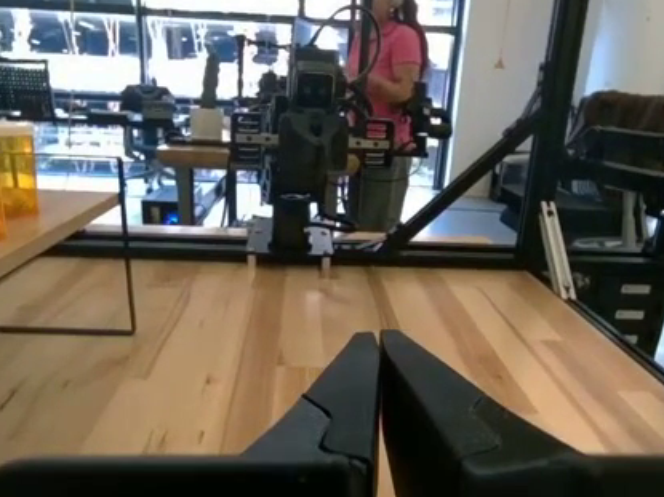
Looking at the spot at pixel (215, 21) and the spot at pixel (277, 416), the one further back is the spot at pixel (215, 21).
From where the picture was taken, the spot at pixel (180, 27) is about 384cm away.
Checking the spot at pixel (629, 221) against the spot at pixel (442, 88), the one with less depth is the spot at pixel (629, 221).
Of the pair the spot at pixel (56, 127) and the spot at pixel (485, 374), the one farther out is the spot at pixel (56, 127).
The estimated distance from the spot at pixel (215, 21) to the spot at pixel (277, 416) is 396cm.
The straight-line distance between the spot at pixel (485, 374) and the spot at pixel (629, 221) is 214cm.
